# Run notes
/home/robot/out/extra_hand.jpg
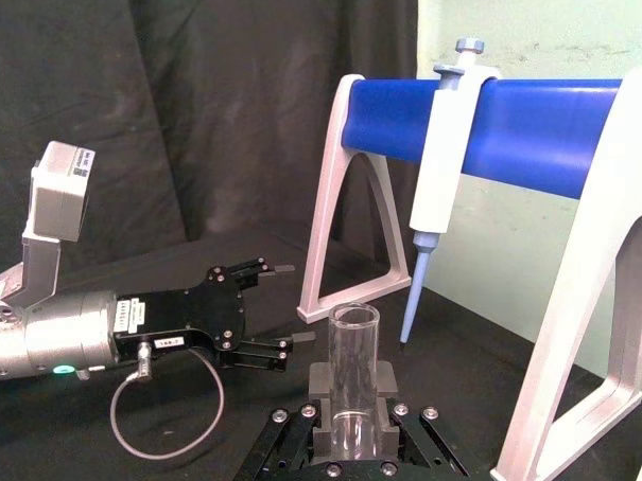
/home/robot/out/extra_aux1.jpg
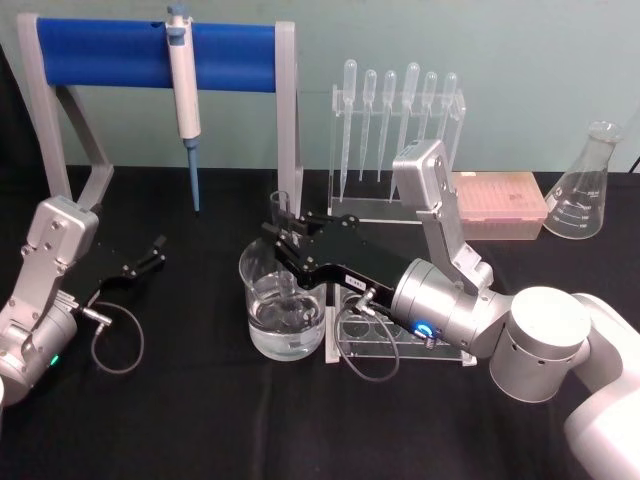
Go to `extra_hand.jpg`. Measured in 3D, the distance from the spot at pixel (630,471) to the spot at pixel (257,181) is 66.7 centimetres.
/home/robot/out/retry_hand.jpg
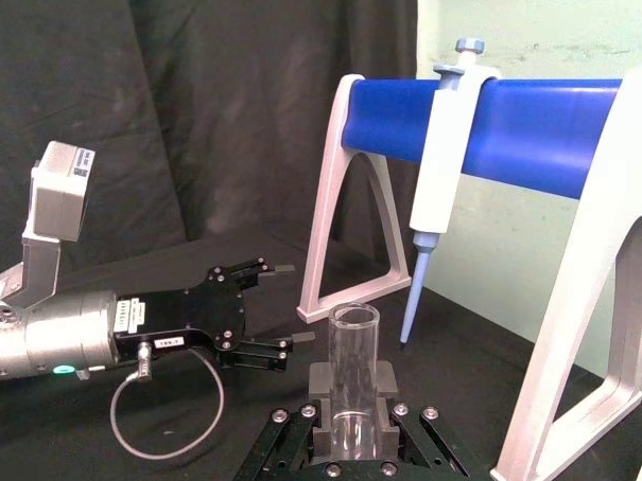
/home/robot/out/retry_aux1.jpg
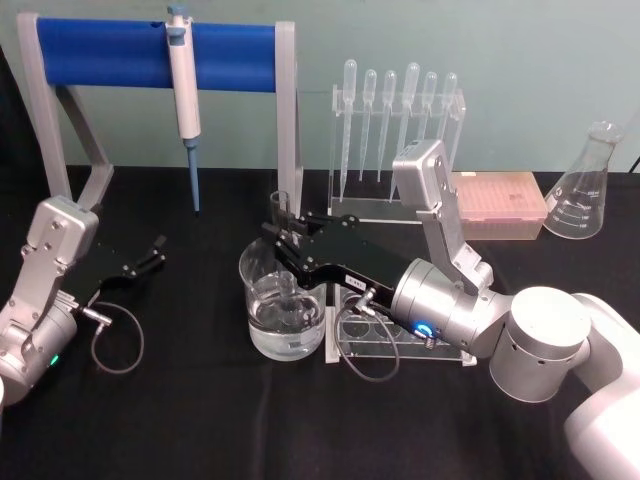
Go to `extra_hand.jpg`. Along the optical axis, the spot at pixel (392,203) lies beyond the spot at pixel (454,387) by 12.0 centimetres.
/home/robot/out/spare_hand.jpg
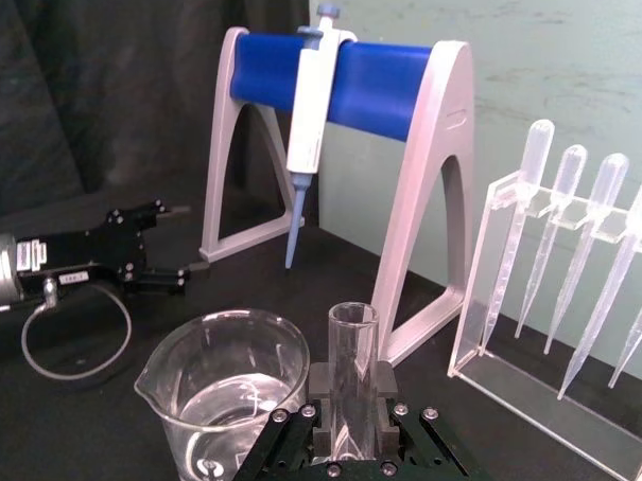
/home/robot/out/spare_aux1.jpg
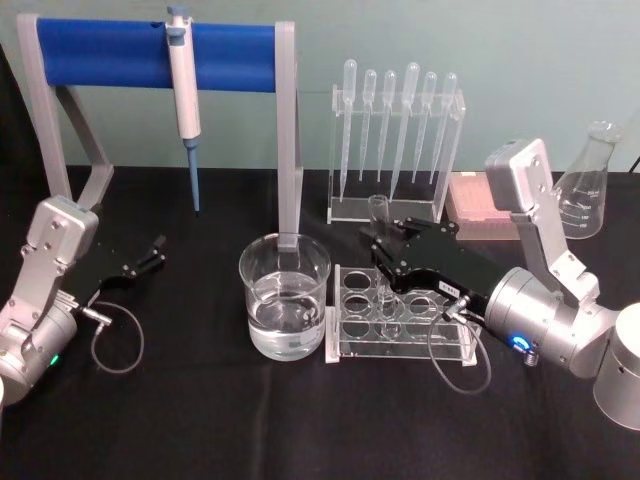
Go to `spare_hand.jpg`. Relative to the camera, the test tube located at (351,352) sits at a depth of 13.9 centimetres.
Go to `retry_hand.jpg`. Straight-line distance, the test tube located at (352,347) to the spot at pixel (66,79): 63.0 centimetres.
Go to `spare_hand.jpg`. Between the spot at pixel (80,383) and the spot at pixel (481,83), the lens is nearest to the spot at pixel (80,383).
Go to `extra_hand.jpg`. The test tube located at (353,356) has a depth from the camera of 13.9 centimetres.
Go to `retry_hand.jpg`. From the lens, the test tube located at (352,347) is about 13.8 centimetres away.
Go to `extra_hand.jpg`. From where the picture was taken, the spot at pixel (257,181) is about 80.1 centimetres away.
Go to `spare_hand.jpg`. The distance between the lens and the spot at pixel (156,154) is 82.0 centimetres.
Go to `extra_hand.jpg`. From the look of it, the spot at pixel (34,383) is 42.4 centimetres from the camera.
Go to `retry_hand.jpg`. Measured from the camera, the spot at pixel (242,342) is 32.0 centimetres away.
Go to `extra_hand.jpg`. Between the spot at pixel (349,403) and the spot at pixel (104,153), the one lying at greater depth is the spot at pixel (104,153).
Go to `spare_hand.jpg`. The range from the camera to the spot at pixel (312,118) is 36.2 centimetres.
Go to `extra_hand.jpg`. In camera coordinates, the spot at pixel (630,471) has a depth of 31.5 centimetres.
